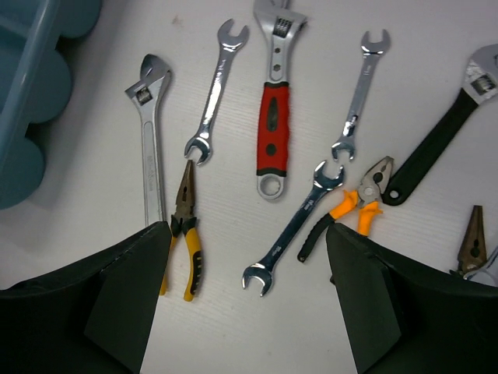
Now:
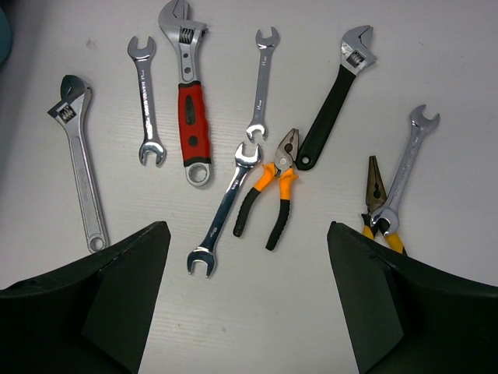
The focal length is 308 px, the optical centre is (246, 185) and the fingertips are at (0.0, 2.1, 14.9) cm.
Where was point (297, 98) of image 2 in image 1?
[399, 120]
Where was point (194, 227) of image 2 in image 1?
[256, 240]
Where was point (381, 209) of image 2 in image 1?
[476, 271]
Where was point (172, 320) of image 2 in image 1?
[218, 329]
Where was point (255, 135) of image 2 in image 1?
[341, 154]
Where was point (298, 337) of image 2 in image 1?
out of view
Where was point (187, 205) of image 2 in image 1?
[252, 216]
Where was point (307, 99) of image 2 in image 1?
[411, 123]
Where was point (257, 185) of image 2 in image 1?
[334, 212]
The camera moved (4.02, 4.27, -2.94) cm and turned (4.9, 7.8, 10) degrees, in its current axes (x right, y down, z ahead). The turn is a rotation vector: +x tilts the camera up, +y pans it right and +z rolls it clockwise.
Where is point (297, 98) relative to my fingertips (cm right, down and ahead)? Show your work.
In image 1: (399, 120)
Lens distortion: small
With the camera's turn undone = (399, 120) rotated by (-4.9, -7.8, -10) degrees = (338, 129)
Disparity in x = 338 − 297 = 41 px
Pixels from centre = 338 − 246 = 92 px
Depth = (focal length × move right − pixels from centre × move ahead) ÷ disparity = (308 × 4.02 − 92 × (-2.94)) ÷ 41 = (1238.16 − (-270.48)) ÷ 41 = 1508.64 ÷ 41 = 36.8 cm
Right of the camera = (x − centre x) × depth ÷ focal length = (297 − 246) × 36.8 ÷ 308 = 6.1 cm
Down from the camera = (y − centre y) × depth ÷ focal length = (98 − 185) × 36.8 ÷ 308 = -10.4 cm
Offset = (right, down, depth) − fingertips = (6.1, -10.4, 36.8) − (0.0, 2.1, 14.9) = (6.1, -12.5, 21.9) cm
Between the fingers? no
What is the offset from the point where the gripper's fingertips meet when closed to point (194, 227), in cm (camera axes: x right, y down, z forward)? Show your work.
In image 1: (256, 240)
Lens distortion: small
With the camera's turn undone = (256, 240) rotated by (-4.9, -7.8, -10) degrees = (226, 269)
Disparity in y = 269 − 227 = 42 px
Pixels from centre = 269 − 185 = 84 px
Depth = (focal length × move down − pixels from centre × move ahead) ÷ disparity = (308 × 4.27 − 84 × (-2.94)) ÷ 42 = (1315.16 − (-246.96)) ÷ 42 = 1562.12 ÷ 42 = 37.2 cm
Right of the camera = (x − centre x) × depth ÷ focal length = (194 − 246) × 37.2 ÷ 308 = -6.3 cm
Down from the camera = (y − centre y) × depth ÷ focal length = (227 − 185) × 37.2 ÷ 308 = 5.1 cm
Offset = (right, down, depth) − fingertips = (-6.3, 5.1, 37.2) − (0.0, 2.1, 14.9) = (-6.3, 3.0, 22.3) cm
Between the fingers? no
